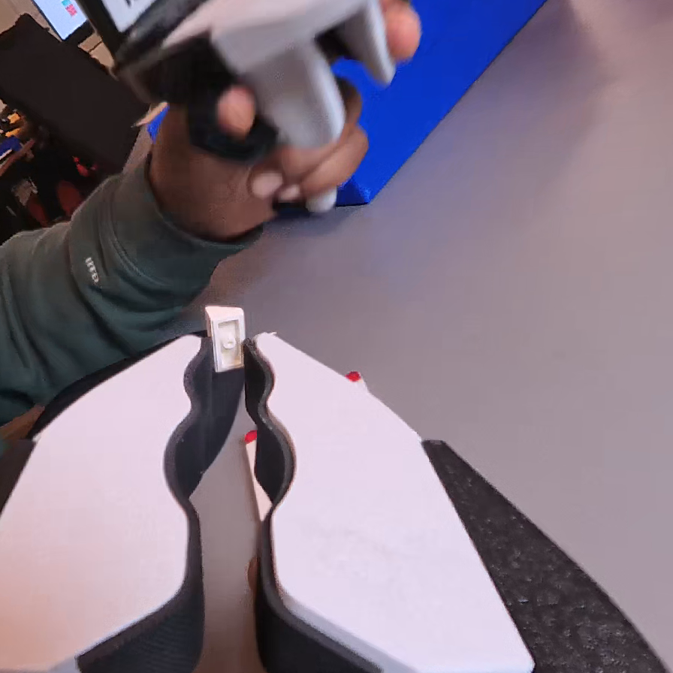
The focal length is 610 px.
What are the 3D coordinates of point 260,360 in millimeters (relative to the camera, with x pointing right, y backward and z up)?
(-16, -115, -5)

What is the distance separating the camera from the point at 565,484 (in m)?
0.209

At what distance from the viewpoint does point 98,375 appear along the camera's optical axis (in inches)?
15.93

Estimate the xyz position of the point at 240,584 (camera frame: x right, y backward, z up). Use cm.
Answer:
(-4.0, -23.5, -10.1)

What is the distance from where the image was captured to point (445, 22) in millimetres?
439

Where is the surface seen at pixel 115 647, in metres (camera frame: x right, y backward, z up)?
(-0.024, -0.060, -0.034)

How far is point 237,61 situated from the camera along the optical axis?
7.73 inches

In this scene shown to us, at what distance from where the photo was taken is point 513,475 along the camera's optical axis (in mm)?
220

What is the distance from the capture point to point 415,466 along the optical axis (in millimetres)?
93

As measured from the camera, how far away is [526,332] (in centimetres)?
26.8

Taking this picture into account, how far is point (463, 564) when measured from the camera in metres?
0.077

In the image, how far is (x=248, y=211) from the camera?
31.5 centimetres

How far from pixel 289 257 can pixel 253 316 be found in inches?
2.30
